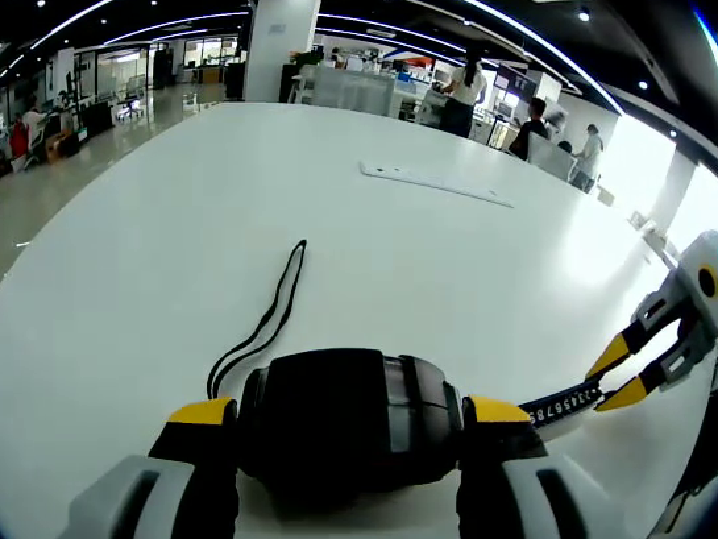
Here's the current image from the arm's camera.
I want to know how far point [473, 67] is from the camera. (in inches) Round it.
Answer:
85 in
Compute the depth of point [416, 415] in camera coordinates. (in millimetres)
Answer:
75 mm
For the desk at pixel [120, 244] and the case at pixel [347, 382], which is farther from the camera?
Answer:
The desk
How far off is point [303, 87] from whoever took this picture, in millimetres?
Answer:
2357 mm
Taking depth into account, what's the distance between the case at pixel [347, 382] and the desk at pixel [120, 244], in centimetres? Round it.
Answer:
26 cm
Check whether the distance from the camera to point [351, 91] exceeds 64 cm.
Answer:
Yes
